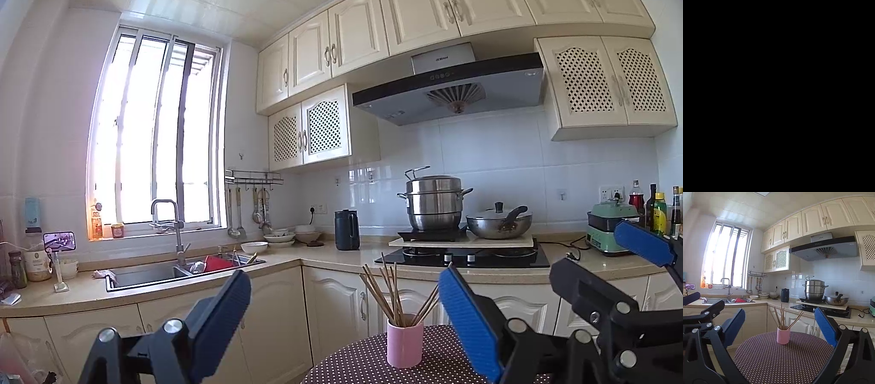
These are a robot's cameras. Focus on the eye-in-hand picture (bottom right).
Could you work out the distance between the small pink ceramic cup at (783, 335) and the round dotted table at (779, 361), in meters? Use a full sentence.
The small pink ceramic cup at (783, 335) and the round dotted table at (779, 361) sit about 0.174 m from each other.
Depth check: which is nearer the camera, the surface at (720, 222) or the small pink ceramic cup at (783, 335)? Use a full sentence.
Weighing the surface at (720, 222) against the small pink ceramic cup at (783, 335) for camera distance, the nearer is the small pink ceramic cup at (783, 335).
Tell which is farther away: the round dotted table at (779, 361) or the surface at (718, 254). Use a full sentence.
Ranking the round dotted table at (779, 361) and the surface at (718, 254) by depth, the farther comes out as the surface at (718, 254).
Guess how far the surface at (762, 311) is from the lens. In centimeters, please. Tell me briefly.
The surface at (762, 311) sits 134.8 cm from the camera.
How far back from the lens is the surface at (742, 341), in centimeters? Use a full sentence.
The surface at (742, 341) has a depth from the camera of 111.7 cm.
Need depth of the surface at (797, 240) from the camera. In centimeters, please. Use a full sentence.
Looking through the camera, the surface at (797, 240) is about 120.1 cm away.
